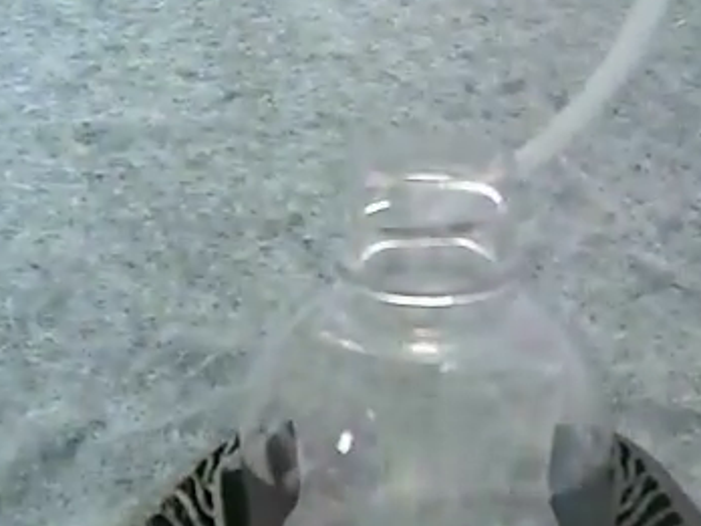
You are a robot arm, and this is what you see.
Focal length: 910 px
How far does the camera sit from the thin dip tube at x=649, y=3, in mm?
344 millimetres
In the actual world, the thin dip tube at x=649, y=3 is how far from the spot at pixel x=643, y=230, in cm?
11.6 centimetres
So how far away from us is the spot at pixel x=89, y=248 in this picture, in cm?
27.8 centimetres
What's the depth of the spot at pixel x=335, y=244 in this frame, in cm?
27.6 centimetres
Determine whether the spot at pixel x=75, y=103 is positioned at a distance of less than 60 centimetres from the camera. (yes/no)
Yes
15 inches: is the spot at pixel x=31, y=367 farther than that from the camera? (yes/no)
No
